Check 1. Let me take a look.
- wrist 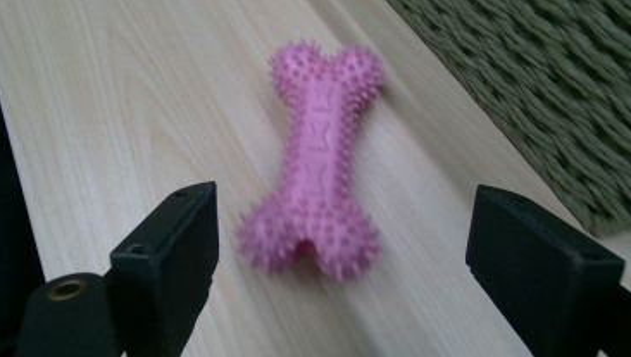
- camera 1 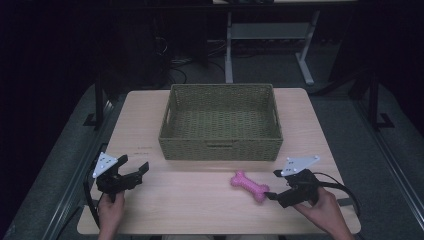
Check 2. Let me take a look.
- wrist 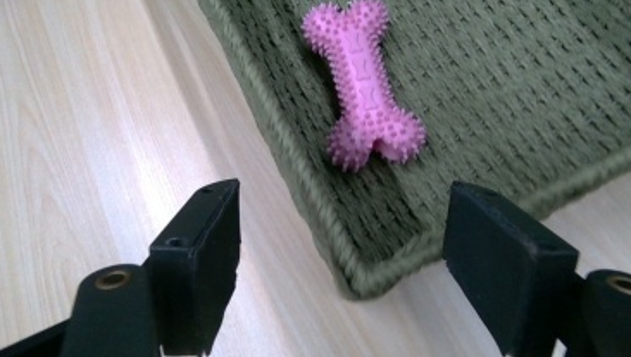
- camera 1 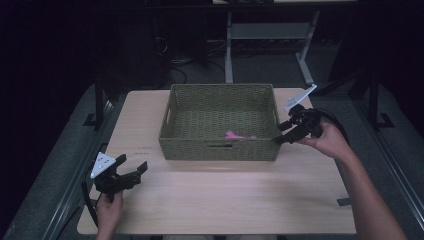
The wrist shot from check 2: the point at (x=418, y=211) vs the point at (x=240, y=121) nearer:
The point at (x=418, y=211).
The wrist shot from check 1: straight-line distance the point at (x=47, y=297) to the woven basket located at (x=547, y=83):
0.19 m.
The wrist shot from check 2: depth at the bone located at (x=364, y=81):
0.23 m.
